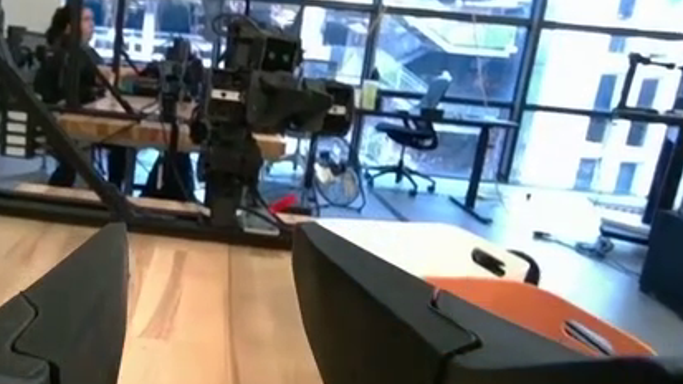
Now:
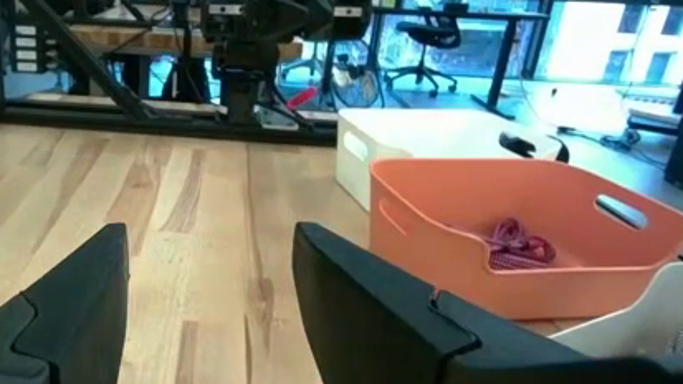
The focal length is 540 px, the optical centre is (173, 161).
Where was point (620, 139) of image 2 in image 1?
[595, 247]
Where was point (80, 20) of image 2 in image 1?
[71, 109]
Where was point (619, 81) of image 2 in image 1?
[590, 189]
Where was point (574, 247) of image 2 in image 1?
hidden
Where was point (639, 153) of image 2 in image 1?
[613, 261]
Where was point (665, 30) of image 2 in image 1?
[629, 141]
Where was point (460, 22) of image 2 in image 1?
[436, 125]
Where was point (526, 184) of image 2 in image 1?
[497, 304]
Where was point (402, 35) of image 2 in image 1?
[382, 134]
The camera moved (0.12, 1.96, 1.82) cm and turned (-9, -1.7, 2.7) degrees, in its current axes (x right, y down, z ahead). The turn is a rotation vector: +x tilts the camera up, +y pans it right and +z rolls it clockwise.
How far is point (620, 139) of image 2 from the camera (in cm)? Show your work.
Match in image 1: (595, 247)
Lens distortion: too large to triangulate
Depth by eye: about 376.9 cm
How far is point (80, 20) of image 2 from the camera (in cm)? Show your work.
Match in image 1: (71, 109)
Lens distortion: small
Corrected for the turn = (71, 109) rotated by (9, 1.7, -2.7) degrees = (81, 27)
Shift in y = 27 - 20 = 7 px, too small to triangulate
Depth by eye: about 184.2 cm
